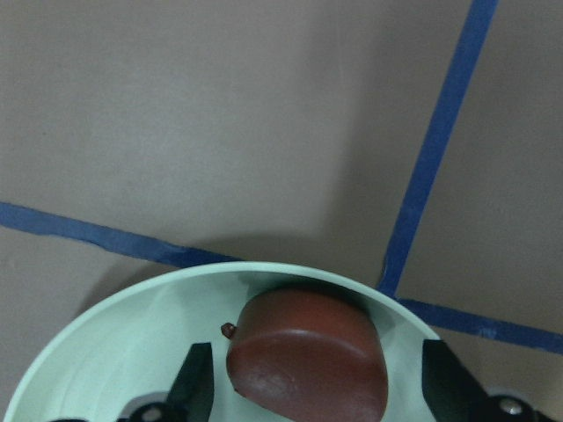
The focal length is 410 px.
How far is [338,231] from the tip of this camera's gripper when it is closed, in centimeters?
5.2

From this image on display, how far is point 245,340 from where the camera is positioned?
142 mm

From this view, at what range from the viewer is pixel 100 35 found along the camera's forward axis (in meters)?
0.150

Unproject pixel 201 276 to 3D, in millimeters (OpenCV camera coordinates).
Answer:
(-31, 24, 152)

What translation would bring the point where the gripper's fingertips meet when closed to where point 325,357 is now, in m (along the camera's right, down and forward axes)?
(0.002, -0.008, -0.020)

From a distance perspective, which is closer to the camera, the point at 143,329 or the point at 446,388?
the point at 446,388

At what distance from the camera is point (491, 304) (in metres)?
0.183

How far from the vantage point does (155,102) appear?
0.156 metres

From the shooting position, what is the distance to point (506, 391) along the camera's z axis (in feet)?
0.619

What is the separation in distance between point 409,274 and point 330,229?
41mm

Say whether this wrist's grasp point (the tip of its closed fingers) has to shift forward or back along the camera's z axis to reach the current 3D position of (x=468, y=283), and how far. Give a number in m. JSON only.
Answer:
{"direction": "forward", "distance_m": 0.020}

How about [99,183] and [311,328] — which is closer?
[311,328]

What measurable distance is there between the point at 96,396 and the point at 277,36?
0.543 ft

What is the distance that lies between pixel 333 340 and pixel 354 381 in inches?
0.65

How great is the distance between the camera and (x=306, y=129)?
0.162 metres

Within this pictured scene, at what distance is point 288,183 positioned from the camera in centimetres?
16.6

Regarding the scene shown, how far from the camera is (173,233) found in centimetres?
16.8

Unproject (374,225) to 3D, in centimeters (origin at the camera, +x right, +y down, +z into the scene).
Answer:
(3.8, 0.5, 17.2)

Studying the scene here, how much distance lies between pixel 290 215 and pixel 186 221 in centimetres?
4.3

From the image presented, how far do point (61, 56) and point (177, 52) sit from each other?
0.140ft

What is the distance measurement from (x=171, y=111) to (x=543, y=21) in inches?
5.82

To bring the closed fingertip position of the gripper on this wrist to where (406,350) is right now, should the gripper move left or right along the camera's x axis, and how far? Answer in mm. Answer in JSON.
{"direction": "right", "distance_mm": 38}

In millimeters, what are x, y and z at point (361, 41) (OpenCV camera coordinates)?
(30, -65, 155)

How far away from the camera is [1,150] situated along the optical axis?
0.157 meters
